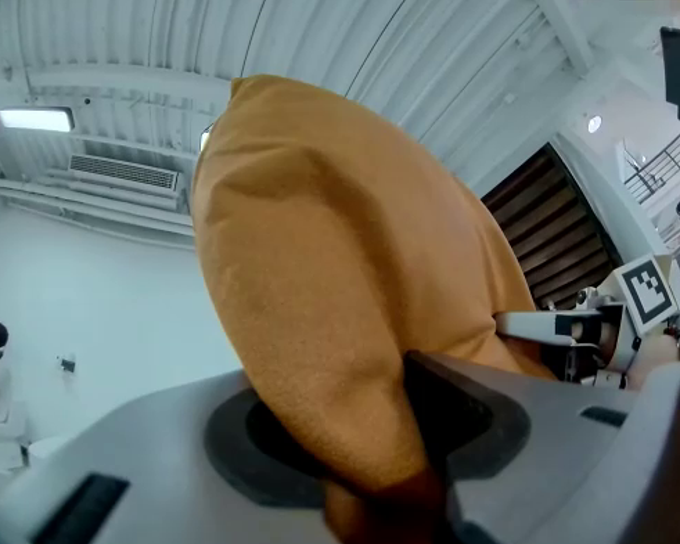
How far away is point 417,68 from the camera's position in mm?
985

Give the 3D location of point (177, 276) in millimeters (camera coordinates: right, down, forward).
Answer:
(-1690, 72, 1934)

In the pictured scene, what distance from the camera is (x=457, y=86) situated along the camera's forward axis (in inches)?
41.63

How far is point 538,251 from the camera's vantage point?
195.5cm

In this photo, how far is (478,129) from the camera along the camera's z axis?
4.430 ft

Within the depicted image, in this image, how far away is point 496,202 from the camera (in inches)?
73.30

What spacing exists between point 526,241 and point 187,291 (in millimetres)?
3866

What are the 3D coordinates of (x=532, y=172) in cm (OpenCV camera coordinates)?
(189.1, -96.0, 142.5)

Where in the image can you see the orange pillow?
(333, 317)

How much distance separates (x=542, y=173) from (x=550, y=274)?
1380 mm

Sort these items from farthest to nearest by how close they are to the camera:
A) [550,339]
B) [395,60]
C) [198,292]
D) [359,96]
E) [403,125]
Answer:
[198,292], [403,125], [359,96], [395,60], [550,339]

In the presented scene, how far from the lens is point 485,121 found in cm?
126.7

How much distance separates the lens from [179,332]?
1.73 meters

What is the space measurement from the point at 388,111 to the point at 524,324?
1.73 m

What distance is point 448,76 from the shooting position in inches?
39.70

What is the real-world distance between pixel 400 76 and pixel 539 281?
10.186 ft

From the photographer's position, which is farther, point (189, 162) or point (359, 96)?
point (189, 162)

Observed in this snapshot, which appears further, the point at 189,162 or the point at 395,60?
the point at 189,162
